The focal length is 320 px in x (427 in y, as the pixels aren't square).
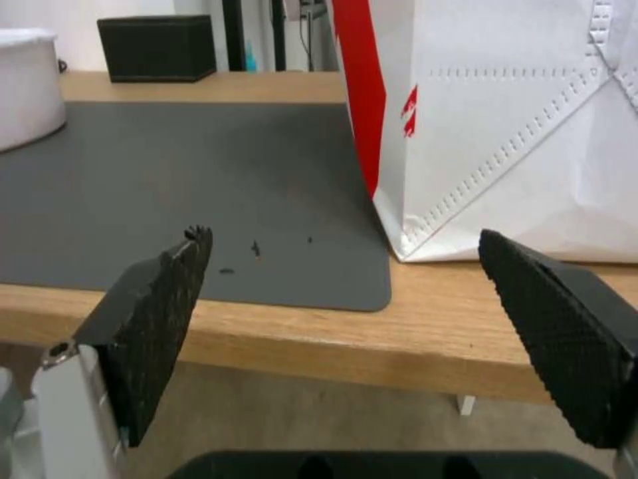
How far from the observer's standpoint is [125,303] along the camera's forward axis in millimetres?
84

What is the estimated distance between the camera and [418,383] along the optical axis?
223mm

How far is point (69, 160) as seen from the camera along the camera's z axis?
408 mm

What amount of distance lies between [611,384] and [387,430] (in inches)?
43.42

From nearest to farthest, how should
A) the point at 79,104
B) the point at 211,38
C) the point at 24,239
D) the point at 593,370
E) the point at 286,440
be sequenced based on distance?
the point at 593,370 < the point at 24,239 < the point at 79,104 < the point at 211,38 < the point at 286,440

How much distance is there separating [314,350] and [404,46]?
160mm

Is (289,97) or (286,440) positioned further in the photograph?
(286,440)

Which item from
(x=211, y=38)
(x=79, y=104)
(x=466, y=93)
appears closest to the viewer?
(x=466, y=93)

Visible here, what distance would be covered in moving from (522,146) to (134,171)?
39.2 centimetres

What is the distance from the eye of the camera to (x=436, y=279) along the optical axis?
0.26 meters

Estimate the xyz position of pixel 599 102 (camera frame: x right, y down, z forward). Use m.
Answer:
(0.174, -0.064, 0.199)

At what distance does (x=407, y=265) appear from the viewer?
264mm

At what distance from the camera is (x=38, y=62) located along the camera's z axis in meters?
0.42

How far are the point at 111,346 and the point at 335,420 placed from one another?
111.9 cm

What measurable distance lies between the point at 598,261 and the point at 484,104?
0.13 m

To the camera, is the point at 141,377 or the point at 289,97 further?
the point at 289,97

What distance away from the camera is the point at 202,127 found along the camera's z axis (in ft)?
1.60

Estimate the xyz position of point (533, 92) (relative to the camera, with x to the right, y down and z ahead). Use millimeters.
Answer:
(134, -69, 201)

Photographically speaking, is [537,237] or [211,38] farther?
[211,38]

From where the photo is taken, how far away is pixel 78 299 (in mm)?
240

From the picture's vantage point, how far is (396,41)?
20.3 cm

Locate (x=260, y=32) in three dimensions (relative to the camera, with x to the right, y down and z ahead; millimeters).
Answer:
(-237, -618, 1284)

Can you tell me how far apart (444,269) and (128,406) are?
0.24 meters
